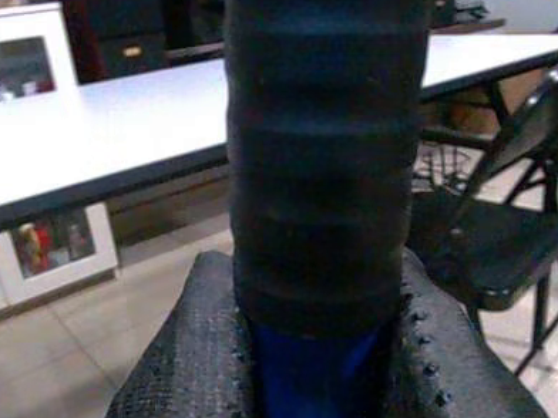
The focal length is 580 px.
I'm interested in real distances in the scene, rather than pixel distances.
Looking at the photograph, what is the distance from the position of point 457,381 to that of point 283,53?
0.041m

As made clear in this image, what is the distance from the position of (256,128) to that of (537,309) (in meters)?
1.293

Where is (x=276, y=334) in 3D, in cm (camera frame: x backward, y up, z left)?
(-7.0, -1.5, 0.0)

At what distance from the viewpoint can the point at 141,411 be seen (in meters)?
0.060

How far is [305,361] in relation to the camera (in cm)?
7.0

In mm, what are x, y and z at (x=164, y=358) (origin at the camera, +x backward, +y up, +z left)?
(-67, -18, 13)

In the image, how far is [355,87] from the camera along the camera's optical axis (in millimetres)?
61

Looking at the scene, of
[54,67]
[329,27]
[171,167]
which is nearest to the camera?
[329,27]

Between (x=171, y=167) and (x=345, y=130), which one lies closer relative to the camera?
(x=345, y=130)

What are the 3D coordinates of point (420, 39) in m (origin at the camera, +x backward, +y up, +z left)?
(-0.065, 0.019, -0.016)

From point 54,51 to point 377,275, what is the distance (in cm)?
158.9

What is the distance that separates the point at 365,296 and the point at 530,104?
0.782 meters

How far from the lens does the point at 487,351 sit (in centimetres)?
7.2

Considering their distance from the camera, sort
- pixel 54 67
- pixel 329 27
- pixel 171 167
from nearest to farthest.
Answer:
pixel 329 27 → pixel 171 167 → pixel 54 67

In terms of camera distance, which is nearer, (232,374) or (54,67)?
(232,374)

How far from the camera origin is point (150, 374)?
65 mm

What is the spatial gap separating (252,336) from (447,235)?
2.680 ft

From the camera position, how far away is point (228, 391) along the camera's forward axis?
62 millimetres

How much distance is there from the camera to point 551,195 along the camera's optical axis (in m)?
1.111

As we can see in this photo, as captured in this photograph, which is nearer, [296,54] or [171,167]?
[296,54]

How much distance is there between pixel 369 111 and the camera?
0.062 metres

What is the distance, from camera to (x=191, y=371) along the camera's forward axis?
0.063m
